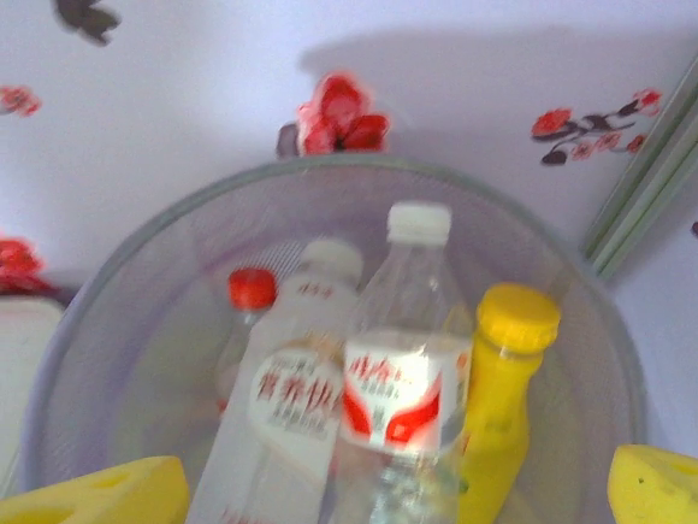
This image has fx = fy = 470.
Input: To drag the milky white bottle at (289,423) away from the yellow bottle at (506,411), should I pull it leftward in the picture?
Output: yes
Input: Cutting the photo along a vertical line between the milky white bottle at (289,423) and the yellow bottle at (506,411), which half, right or left, would the milky white bottle at (289,423) end up in?
Output: left
Input: After rotating the image 180 degrees, would the milky white bottle at (289,423) be shown higher than the red-capped bottle at (249,289)?
Output: yes
Input: If the items were numbered upward starting from the bottom of the picture, which of the red-capped bottle at (249,289) or the milky white bottle at (289,423) gets the larger number?
Output: the red-capped bottle
